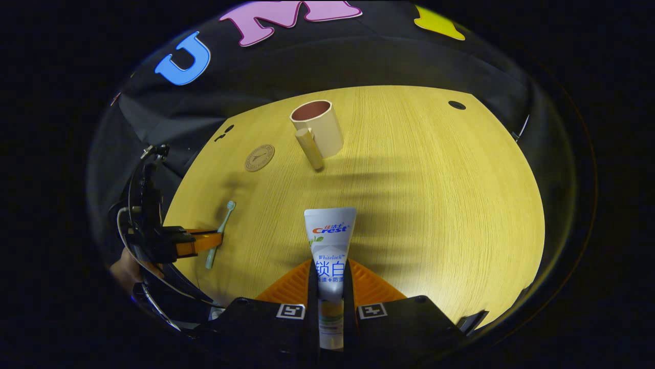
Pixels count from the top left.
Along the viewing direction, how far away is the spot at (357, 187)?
10.8 inches
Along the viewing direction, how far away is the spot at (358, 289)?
3.4 inches
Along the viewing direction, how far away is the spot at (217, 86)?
17.0 inches
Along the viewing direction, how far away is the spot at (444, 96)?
13.5 inches
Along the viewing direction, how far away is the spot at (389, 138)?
12.2 inches
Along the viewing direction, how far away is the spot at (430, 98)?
13.9 inches
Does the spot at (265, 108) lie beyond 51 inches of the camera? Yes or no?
no
